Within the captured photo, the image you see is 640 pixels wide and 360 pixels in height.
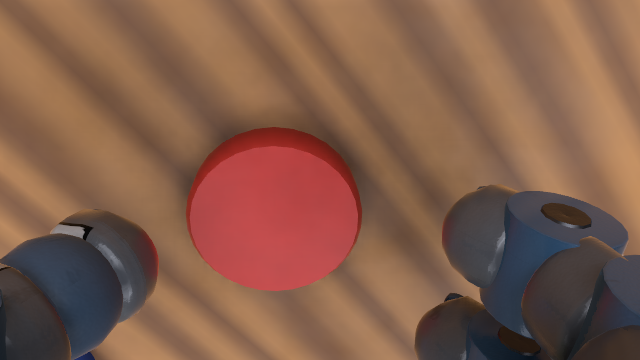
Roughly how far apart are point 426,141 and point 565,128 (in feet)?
0.13

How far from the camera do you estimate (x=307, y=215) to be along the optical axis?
0.13 m

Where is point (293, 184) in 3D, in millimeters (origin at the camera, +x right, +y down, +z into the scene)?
(-7, 1, 129)

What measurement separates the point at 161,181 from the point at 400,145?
67 mm

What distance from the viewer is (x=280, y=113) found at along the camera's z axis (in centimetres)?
13.1

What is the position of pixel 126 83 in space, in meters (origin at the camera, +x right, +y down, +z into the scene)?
(-0.049, -0.024, 0.125)

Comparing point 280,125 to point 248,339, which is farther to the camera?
point 248,339

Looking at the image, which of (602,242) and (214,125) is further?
(214,125)

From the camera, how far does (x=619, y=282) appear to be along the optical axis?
72 millimetres

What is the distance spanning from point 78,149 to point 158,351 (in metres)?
0.07

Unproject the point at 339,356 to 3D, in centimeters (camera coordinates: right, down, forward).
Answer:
(0.7, 6.0, 17.0)

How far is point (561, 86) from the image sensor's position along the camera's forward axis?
133mm

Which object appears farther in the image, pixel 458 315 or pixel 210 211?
pixel 210 211

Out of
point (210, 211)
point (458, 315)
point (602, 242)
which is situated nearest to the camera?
point (602, 242)

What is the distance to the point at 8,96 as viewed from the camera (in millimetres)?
125

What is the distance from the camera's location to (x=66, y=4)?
11.6cm

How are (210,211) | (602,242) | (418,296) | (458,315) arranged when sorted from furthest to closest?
(418,296) > (210,211) > (458,315) > (602,242)

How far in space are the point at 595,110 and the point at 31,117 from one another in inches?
5.90

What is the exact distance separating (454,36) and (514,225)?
2.23 inches

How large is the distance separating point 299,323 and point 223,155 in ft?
0.22

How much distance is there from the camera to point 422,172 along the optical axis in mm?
141

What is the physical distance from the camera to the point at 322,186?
0.427 feet

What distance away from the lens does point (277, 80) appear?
12.7 cm
